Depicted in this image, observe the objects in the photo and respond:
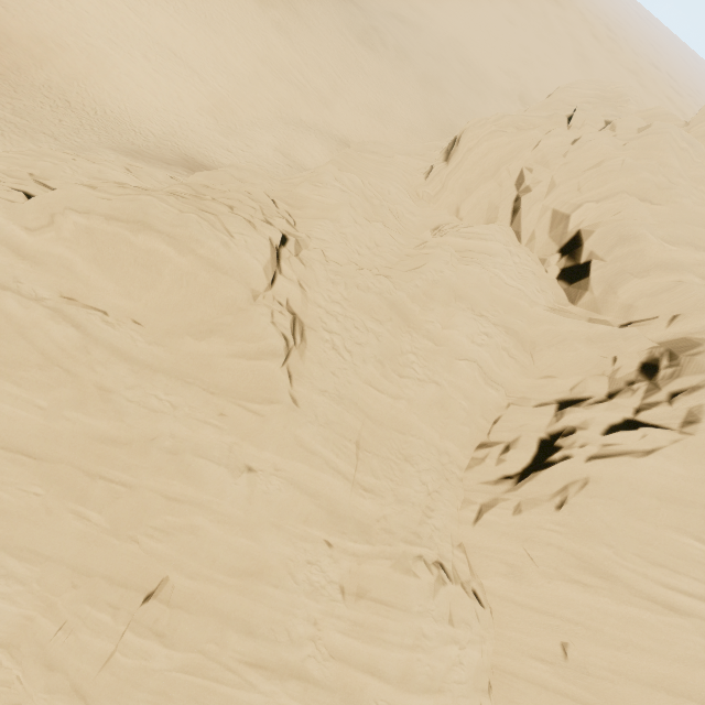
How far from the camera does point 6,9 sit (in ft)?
84.0

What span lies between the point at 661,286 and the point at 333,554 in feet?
54.2

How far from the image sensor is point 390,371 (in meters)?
14.2

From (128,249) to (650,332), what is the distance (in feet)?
66.2

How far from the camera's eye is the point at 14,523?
507 inches

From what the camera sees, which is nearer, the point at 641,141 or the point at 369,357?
the point at 369,357

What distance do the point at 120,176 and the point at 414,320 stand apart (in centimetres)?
1613

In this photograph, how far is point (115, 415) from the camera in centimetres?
1123

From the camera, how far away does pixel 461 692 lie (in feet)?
35.3

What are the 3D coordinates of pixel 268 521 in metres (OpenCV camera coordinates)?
(-2.57, 5.16, 10.75)

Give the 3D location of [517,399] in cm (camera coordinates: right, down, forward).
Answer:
(767, 218, 1642)

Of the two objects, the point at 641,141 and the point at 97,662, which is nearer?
the point at 97,662

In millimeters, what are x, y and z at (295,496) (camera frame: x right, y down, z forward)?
(-1793, 4543, 11141)

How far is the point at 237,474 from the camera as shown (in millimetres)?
10531

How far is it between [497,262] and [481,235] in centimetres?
213

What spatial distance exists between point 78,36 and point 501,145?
109ft

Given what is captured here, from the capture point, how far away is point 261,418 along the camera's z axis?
37.1 ft

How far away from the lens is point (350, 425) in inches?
487

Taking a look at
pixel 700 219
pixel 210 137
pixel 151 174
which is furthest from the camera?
pixel 210 137

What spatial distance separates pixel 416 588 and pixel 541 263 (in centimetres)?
1684

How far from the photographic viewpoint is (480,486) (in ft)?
47.3

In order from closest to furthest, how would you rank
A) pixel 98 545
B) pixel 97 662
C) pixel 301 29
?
pixel 97 662 → pixel 98 545 → pixel 301 29

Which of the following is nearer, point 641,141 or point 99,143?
point 641,141
